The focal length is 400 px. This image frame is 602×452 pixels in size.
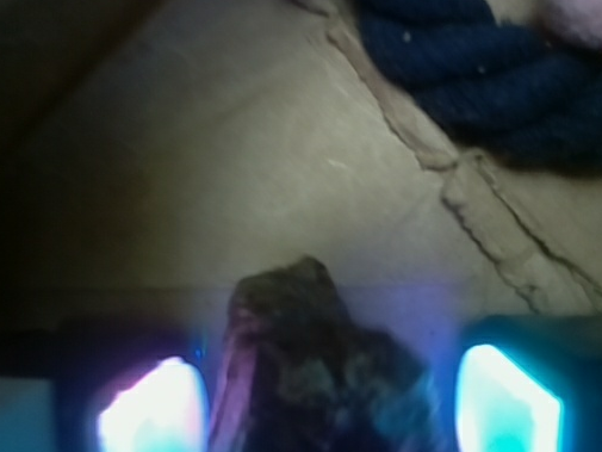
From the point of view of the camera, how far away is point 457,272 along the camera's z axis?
66mm

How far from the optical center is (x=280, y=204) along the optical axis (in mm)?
68

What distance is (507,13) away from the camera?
0.071 meters

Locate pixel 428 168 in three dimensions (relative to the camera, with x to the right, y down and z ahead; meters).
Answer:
(0.022, -0.010, 0.067)

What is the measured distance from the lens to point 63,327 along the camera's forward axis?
0.068 meters

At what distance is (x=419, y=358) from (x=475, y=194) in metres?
0.031

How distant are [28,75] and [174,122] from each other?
2.7 cm

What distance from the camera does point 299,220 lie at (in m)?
0.068

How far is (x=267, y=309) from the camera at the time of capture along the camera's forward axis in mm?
72

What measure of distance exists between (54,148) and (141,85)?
0.019m

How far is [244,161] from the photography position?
0.224 feet

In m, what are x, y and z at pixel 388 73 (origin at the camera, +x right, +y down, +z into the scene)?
(0.014, -0.025, 0.064)

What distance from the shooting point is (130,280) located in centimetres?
6.8

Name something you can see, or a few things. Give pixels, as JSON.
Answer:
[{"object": "rock", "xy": [323, 384]}]

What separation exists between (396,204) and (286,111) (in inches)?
0.98
